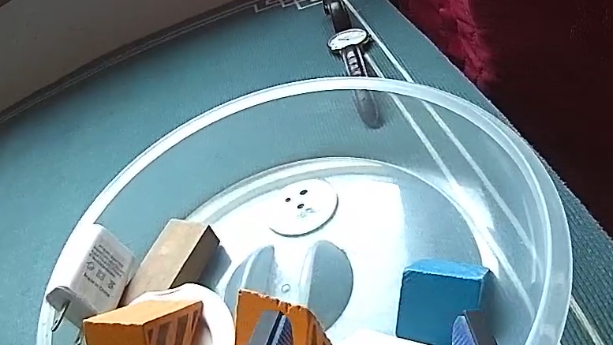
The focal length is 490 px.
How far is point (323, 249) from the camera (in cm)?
21.7
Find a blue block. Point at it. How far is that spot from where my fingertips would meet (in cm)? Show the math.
Where the fingertips would meet: at (380, 330), depth ≈ 12.9 cm
Blue block: at (436, 290), depth ≈ 17.4 cm
Ahead = object depth − fingertip depth = 17.4 − 12.9 = 4.5 cm
Right of the fingertips ≈ 2.1 cm
Down from the fingertips ≈ -0.2 cm
Straight-line distance = √(ahead² + right² + down²) = √(4.5² + 2.1² + (-0.2)²) = 5.0 cm
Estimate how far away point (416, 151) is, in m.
0.257
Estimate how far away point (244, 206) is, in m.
0.253
